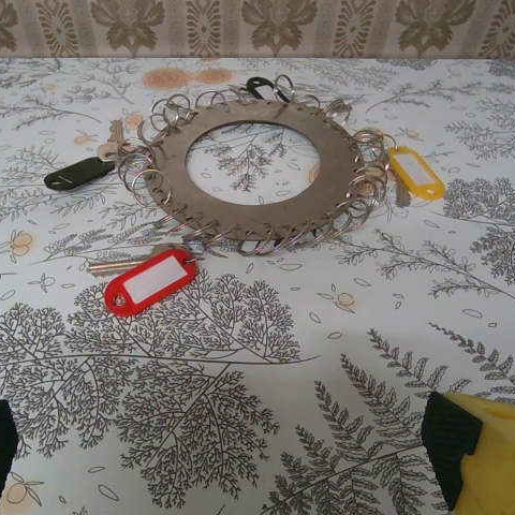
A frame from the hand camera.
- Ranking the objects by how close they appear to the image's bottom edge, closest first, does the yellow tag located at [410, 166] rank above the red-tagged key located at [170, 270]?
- no
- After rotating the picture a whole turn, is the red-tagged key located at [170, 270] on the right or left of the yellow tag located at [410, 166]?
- left
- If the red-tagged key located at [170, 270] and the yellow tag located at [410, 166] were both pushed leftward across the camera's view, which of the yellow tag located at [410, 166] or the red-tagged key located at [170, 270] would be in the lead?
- the red-tagged key
